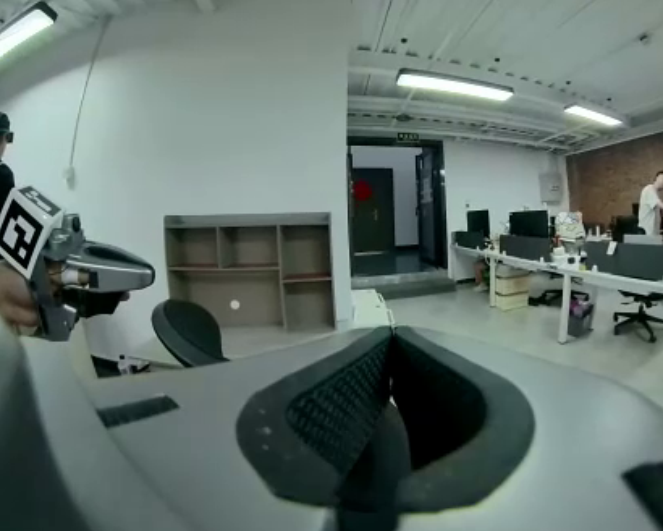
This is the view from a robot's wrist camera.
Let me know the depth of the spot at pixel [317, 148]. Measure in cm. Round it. That's 128 cm.
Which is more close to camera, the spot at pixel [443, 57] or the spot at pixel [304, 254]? The spot at pixel [304, 254] is nearer.
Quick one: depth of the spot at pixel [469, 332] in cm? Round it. 243 cm or so.
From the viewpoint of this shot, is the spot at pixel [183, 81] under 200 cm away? Yes
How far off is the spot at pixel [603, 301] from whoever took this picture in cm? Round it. I'd say 207 cm.
